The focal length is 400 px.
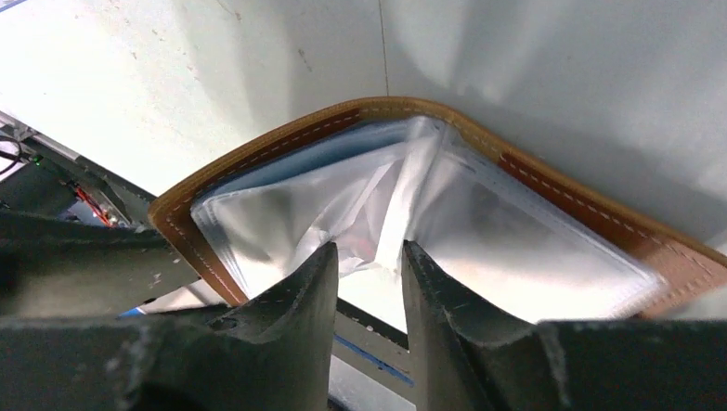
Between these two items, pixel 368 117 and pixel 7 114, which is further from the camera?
pixel 7 114

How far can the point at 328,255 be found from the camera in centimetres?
12.4

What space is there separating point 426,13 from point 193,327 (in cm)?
8.4

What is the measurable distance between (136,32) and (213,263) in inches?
4.29

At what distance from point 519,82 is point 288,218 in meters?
0.081

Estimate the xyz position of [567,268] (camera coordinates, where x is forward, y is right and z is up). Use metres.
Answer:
(0.118, 0.061, -0.019)

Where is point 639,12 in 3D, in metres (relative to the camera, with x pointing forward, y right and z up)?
(0.069, 0.049, 0.035)

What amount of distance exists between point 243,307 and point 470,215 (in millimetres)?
74

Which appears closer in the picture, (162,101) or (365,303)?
(162,101)

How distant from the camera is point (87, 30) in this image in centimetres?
19.1

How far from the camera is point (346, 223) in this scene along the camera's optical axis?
0.142m

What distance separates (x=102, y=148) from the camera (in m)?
0.328

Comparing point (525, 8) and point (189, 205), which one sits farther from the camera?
point (189, 205)

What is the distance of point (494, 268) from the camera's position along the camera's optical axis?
0.450ft

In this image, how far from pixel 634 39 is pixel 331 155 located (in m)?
0.081

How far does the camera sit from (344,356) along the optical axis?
14.52 inches

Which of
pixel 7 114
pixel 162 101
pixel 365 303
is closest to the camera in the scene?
pixel 162 101

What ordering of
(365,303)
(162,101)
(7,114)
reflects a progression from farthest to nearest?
(7,114) > (365,303) > (162,101)

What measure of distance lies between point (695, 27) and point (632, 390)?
6.8cm

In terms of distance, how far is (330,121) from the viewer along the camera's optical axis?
0.121 m

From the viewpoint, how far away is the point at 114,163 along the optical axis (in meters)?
0.345

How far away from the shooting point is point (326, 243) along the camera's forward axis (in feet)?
0.448

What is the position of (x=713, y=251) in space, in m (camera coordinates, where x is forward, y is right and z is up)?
(0.093, 0.084, -0.011)
